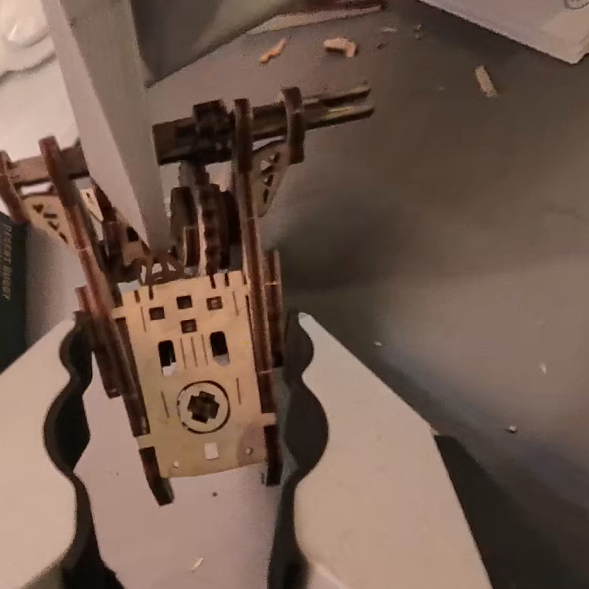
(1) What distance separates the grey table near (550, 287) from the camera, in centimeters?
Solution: Approx. 15.0 centimeters
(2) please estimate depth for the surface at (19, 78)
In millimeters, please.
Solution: Approx. 279 millimeters
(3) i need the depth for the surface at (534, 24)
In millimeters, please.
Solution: Approx. 172 millimeters
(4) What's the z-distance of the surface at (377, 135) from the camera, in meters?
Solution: Approx. 0.185 meters
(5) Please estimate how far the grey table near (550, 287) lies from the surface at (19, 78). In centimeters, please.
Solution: Approx. 27.0 centimeters
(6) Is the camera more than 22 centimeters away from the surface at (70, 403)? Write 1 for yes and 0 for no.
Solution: 0
